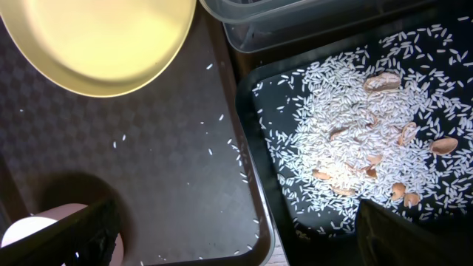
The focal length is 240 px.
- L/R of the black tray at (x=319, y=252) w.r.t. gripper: Right.
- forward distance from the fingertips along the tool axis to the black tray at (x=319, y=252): 4 inches.
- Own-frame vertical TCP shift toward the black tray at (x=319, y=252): Down.
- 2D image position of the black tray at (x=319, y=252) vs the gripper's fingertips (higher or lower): Lower.
